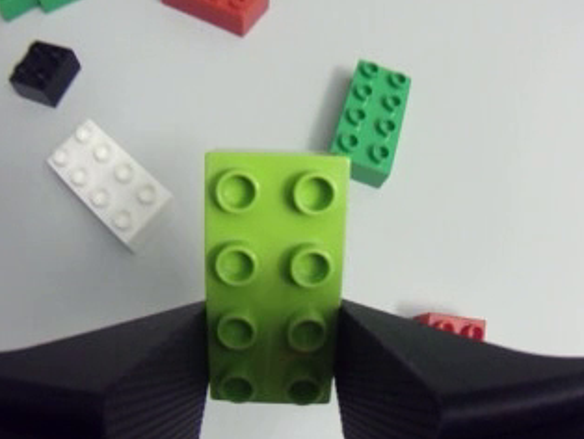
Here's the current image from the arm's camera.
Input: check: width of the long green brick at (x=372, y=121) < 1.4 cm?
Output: No
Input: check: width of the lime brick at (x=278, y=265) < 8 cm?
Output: Yes
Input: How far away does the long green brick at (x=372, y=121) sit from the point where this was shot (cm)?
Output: The camera is 20.7 cm from the long green brick at (x=372, y=121).
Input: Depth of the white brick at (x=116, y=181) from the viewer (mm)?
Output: Somewhere near 187 mm.
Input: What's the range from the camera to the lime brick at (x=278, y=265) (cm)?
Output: I'd say 9.7 cm.
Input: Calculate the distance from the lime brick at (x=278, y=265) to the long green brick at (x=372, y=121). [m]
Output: Somewhere around 0.132 m.
